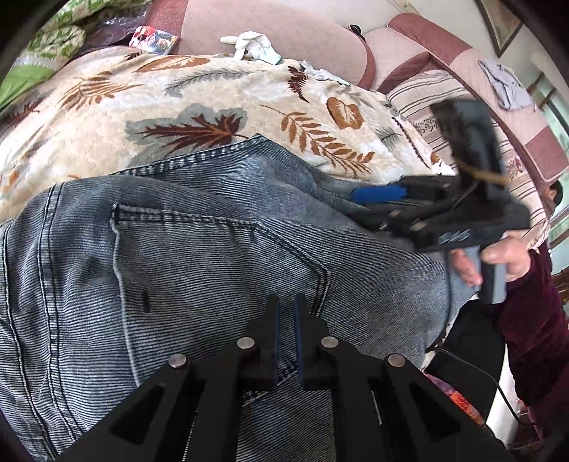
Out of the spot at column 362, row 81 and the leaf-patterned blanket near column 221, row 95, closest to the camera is the leaf-patterned blanket near column 221, row 95.
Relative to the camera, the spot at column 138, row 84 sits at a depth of 20 centimetres.
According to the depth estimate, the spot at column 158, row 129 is 18 centimetres from the camera.
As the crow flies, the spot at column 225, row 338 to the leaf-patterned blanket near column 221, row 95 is 31 centimetres.
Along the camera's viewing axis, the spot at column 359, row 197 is 22 centimetres out.
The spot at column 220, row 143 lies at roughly 20 centimetres from the camera.
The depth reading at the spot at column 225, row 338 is 9 centimetres.
